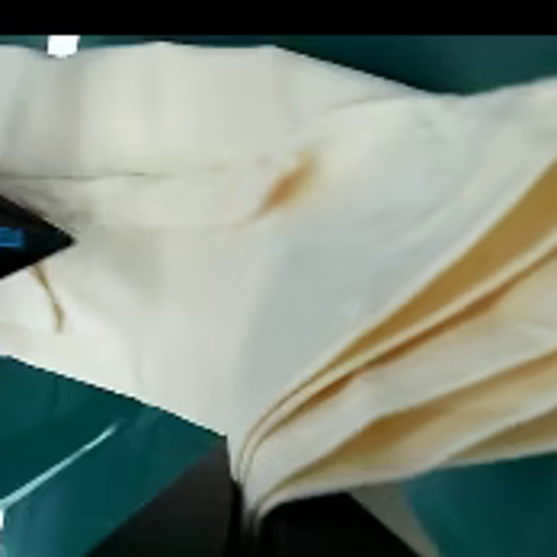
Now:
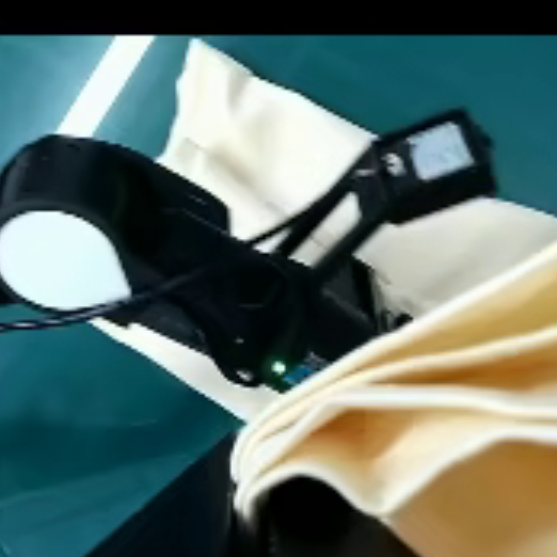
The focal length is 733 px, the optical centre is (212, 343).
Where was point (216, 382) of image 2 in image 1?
[0, 332]
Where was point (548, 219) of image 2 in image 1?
[157, 44]
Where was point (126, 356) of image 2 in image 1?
out of view
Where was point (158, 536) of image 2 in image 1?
on the gripper
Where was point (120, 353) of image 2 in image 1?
out of view
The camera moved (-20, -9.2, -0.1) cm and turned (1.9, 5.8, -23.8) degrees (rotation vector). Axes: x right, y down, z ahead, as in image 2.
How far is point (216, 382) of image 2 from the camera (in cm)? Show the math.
Match in image 1: (0, 332)
Lens distortion: small
Without the rotation = (0, 332) rotated by (-1.9, -5.8, 23.8) degrees = (-62, 253)
Parallax in x = -62 - 216 = -278 px
Pixels from centre = -62 - 212 = -274 px
Depth = (focal length * move right - pixels from centre * move ahead) / parallax = (733 * (-20) - (-274) * (-0.1)) / (-278) = (-14660 - 27.4) / (-278) = -14687.4 / (-278) = 52.8 cm
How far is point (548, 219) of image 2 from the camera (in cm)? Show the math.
Match in image 1: (157, 44)
Lens distortion: small
Without the rotation = (157, 44) rotated by (-1.9, -5.8, 23.8) degrees = (205, 58)
Parallax in x = 205 - 548 = -343 px
Pixels from centre = 205 - 212 = -7 px
Depth = (focal length * move right - pixels from centre * move ahead) / parallax = (733 * (-20) - (-7) * (-0.1)) / (-343) = (-14660 - 0.7) / (-343) = -14660.7 / (-343) = 42.7 cm
